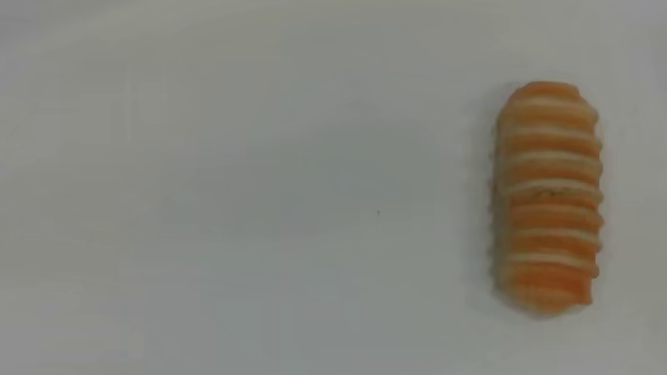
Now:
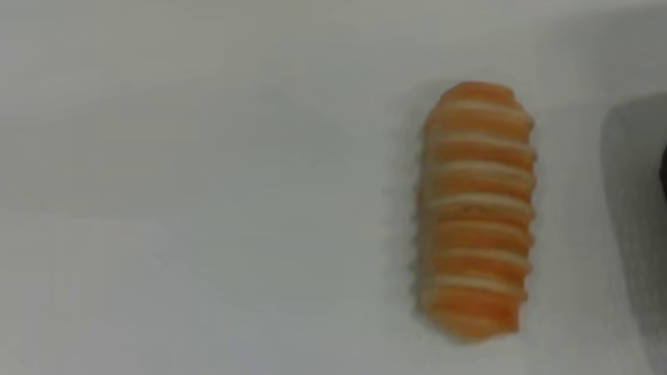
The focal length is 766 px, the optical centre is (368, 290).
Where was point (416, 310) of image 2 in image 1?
[494, 289]
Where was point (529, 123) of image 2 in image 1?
[594, 116]
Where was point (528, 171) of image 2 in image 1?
[594, 158]
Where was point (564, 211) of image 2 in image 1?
[632, 194]
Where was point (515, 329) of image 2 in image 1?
[588, 301]
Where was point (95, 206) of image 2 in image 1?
[210, 209]
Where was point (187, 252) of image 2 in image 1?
[289, 245]
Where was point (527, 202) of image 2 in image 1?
[595, 186]
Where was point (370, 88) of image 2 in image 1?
[446, 94]
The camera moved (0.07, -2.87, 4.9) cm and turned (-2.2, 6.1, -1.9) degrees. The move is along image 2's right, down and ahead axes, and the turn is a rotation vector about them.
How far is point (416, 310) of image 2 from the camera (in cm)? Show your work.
Match in image 1: (494, 289)
Lens distortion: small
Without the rotation = (494, 289) rotated by (2.2, -6.1, 1.9) degrees = (412, 263)
Disparity in y = 263 − 310 = -47 px
Pixels from centre = 263 − 290 = -27 px
Depth = (focal length × move down − pixels from centre × move ahead) / disparity = (766 × (-2.87) − (-27) × 4.9) / (-47) = (-2198.42 − (-132.3)) / (-47) = -2066.12 / (-47) = 44.0 cm
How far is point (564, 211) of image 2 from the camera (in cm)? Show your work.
Match in image 1: (632, 194)
Lens distortion: small
Without the rotation = (632, 194) rotated by (2.2, -6.1, 1.9) degrees = (548, 175)
Disparity in y = 175 − 211 = -36 px
Pixels from centre = 175 − 290 = -115 px
Depth = (focal length × move down − pixels from centre × move ahead) / disparity = (766 × (-2.87) − (-115) × 4.9) / (-36) = (-2198.42 − (-563.5)) / (-36) = -1634.92 / (-36) = 45.4 cm
